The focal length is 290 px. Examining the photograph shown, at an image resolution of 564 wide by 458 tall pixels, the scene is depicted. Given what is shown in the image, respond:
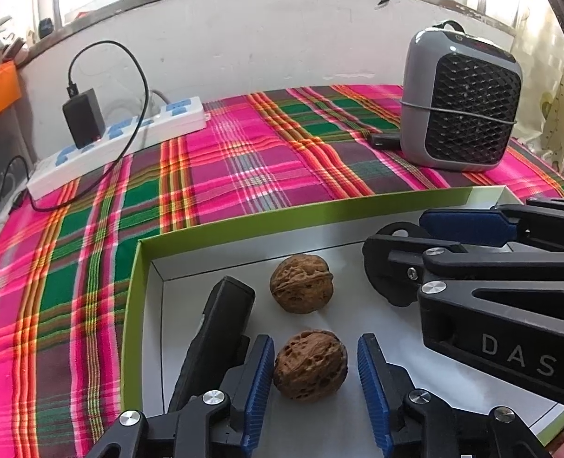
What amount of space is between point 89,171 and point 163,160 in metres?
0.115

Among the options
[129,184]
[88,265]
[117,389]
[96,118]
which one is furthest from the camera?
[96,118]

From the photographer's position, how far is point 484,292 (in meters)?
0.060

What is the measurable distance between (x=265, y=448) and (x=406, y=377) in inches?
2.59

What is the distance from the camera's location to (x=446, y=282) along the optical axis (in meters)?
0.073

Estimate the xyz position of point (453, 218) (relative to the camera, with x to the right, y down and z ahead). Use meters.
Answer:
(0.089, -0.008, 0.131)

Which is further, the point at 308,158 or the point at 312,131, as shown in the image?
the point at 312,131

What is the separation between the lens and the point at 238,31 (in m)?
0.384

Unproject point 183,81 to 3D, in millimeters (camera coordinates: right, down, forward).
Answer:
(-169, -252, 417)

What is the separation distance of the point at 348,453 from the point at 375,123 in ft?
1.070

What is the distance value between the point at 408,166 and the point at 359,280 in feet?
0.475

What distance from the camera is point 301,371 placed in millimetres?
96

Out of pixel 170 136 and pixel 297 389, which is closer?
pixel 297 389

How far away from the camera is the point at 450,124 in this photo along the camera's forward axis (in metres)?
0.196

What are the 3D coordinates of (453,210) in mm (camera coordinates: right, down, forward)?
(90, -12, 132)

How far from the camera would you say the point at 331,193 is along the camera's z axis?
0.210 m

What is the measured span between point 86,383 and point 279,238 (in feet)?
0.457

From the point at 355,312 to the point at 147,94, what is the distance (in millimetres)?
294

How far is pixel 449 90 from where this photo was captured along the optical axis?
180 mm

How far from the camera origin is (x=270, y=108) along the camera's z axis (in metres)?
0.360

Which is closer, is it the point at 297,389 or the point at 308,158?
the point at 297,389

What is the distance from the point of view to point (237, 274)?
6.22 inches

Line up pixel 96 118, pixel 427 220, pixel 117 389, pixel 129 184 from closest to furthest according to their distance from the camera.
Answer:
1. pixel 117 389
2. pixel 427 220
3. pixel 129 184
4. pixel 96 118
